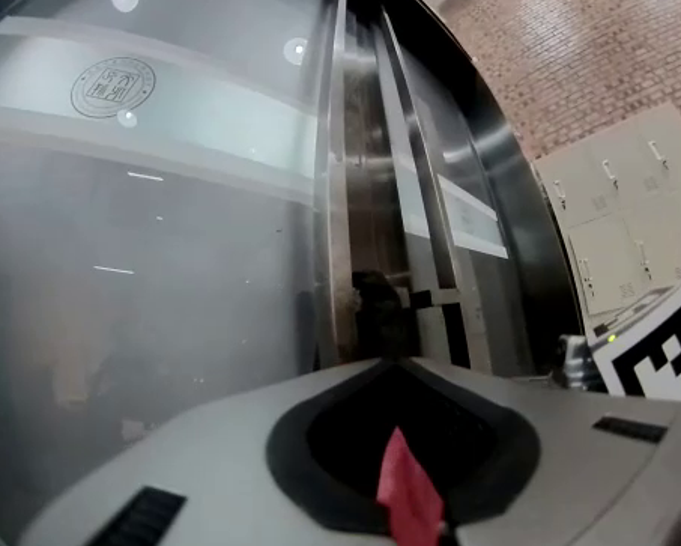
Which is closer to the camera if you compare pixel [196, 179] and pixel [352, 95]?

pixel [196, 179]

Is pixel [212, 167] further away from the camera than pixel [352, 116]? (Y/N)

N

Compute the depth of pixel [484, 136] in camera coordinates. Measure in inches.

37.4

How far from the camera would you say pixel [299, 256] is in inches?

12.0

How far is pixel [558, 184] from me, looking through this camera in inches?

30.6

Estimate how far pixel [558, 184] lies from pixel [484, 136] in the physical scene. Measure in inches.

19.0

